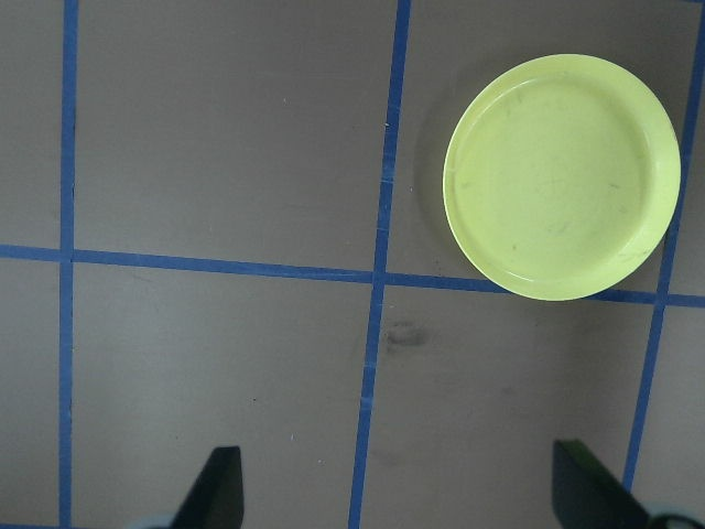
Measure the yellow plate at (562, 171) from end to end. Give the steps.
True size ≈ 18.4 cm
Endpoints: (561, 55), (561, 299)
Size in the image = 299 - 55 = 244 px
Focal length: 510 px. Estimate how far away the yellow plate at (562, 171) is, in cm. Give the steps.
Distance from the camera = focal length × true size / size in the image = 510 × 18.4 / 244 = 38.5 cm
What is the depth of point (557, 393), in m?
0.431
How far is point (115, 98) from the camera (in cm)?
37.8
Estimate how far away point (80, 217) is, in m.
0.390
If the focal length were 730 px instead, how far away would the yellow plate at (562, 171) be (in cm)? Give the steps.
Distance from the camera = focal length × true size / size in the image = 730 × 18.4 / 244 = 55.0 cm
